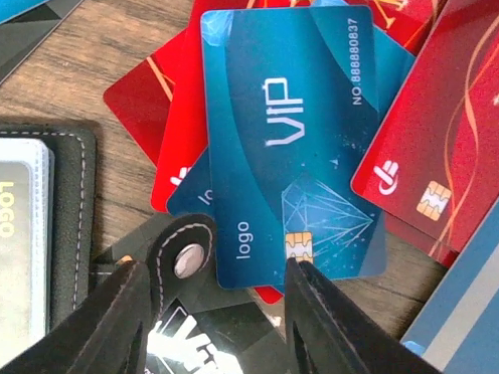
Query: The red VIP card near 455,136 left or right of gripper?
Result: right
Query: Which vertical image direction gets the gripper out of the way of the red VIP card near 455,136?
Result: down
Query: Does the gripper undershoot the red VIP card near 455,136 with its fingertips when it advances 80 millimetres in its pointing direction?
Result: nope
